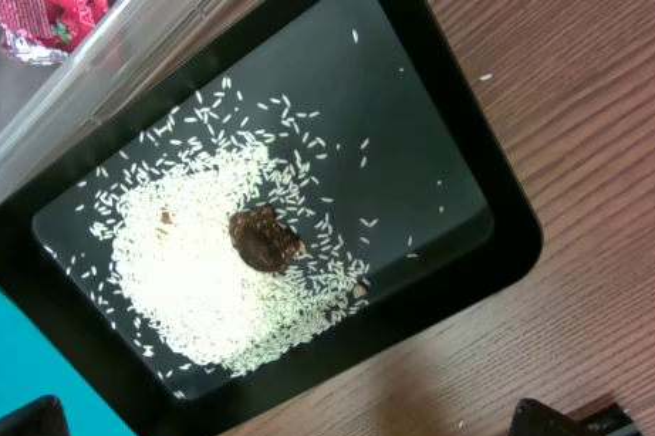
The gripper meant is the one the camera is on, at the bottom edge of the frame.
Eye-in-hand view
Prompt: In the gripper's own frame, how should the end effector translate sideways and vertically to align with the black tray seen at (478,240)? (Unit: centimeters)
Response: right: 11.5 centimeters; down: 3.7 centimeters

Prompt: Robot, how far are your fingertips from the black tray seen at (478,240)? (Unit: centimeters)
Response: 22.1 centimeters

